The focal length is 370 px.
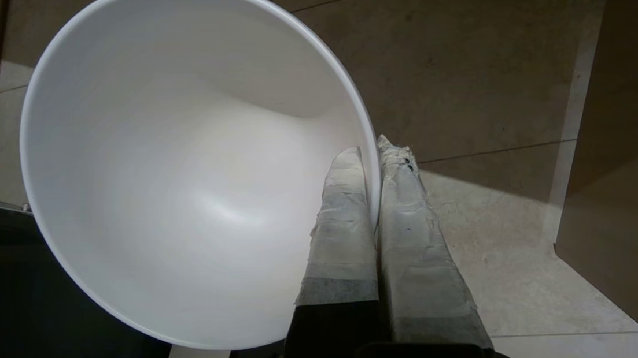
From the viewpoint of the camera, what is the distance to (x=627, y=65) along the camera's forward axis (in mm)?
446

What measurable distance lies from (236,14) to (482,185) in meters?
0.634

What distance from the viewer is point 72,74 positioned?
12.5 cm

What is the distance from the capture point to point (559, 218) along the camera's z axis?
24.60 inches

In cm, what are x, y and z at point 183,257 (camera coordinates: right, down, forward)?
(-5.5, 3.2, 15.5)

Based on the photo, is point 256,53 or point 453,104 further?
point 453,104

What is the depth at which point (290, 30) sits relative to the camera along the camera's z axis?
0.114m

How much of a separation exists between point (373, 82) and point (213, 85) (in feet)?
1.958

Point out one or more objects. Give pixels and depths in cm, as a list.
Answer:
- dish (188, 163): 16.5 cm

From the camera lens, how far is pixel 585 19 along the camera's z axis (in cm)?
59.9

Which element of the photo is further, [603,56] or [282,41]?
[603,56]

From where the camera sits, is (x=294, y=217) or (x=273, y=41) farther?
(x=294, y=217)

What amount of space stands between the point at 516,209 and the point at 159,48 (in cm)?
66.4

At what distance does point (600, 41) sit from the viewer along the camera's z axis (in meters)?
0.544

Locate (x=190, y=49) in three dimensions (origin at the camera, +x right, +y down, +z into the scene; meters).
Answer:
(-0.046, -0.047, 0.137)

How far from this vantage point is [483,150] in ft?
2.160

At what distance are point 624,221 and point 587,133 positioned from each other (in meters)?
0.196

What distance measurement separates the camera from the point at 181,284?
14.8 cm
